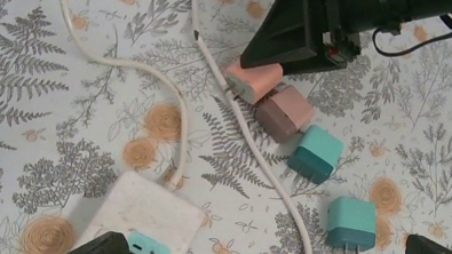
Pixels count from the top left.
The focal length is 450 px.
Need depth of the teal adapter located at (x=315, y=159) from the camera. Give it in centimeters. About 43.3 centimeters.
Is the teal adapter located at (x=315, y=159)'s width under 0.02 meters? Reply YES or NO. NO.
